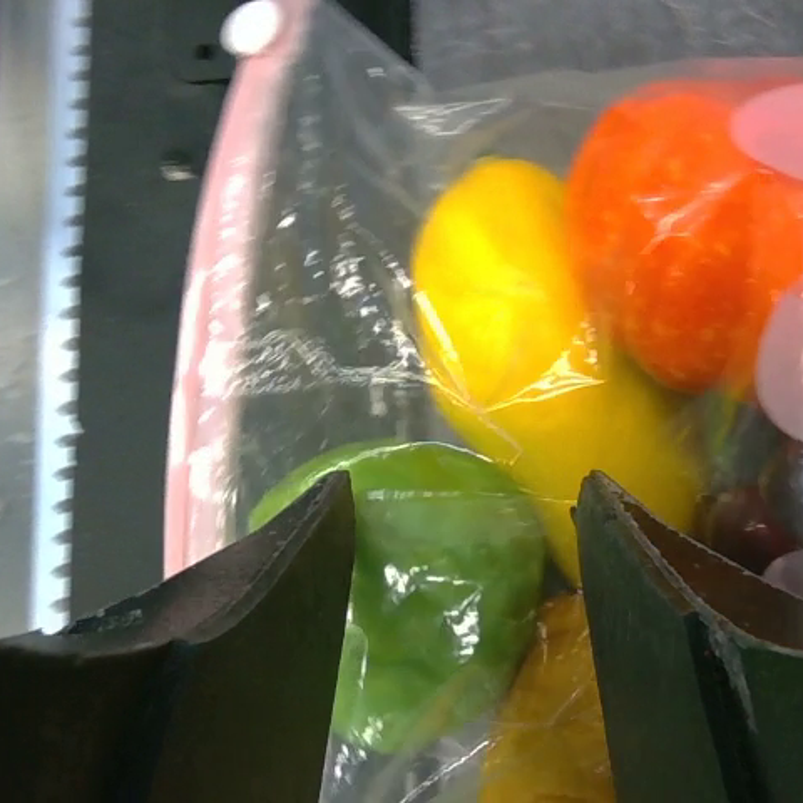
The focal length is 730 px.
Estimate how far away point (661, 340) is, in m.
0.130
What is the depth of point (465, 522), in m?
0.146
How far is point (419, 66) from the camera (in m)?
0.245
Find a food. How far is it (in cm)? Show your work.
Pixel: (449, 556)
Edge pixels: (361, 444), (474, 716)
Span in the image = √((474 - 361)² + (716 - 444)²) = 295 px
True span ≈ 6.0 cm
Depth = focal length × true span / span in the image = 730 × 6.0 / 295 = 14.8 cm
